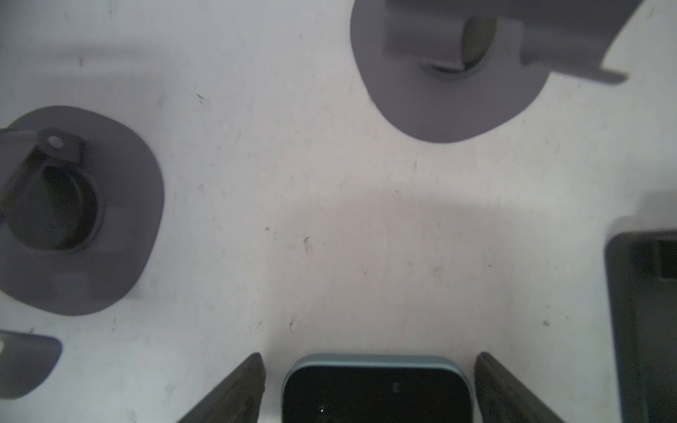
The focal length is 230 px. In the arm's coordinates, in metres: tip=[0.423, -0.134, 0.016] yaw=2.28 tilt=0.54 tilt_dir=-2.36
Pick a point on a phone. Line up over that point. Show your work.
Phone: pixel (377, 396)
Spot straight below the gripper: (361, 366)
Offset right in the image ≈ 0.007 m
Offset up in the image ≈ -0.010 m
Image right, in the arm's axes = (cos(yaw), sin(yaw)) = (cos(2.28), sin(2.28)) = (-0.651, 0.759)
Image up, in the arm's axes = (-sin(yaw), cos(yaw)) = (-0.759, -0.651)
Move = offset right × image right + offset up × image up = 0.007 × (-0.651, 0.759) + (-0.010) × (-0.759, -0.651) = (0.003, 0.012) m
New position = tip + move = (0.423, -0.134) + (0.003, 0.012) = (0.426, -0.122) m
Length of the move = √(0.003² + 0.012²) = 0.012 m
Lined up to begin with (within 0.02 m)? 0.012 < 0.02, so yes
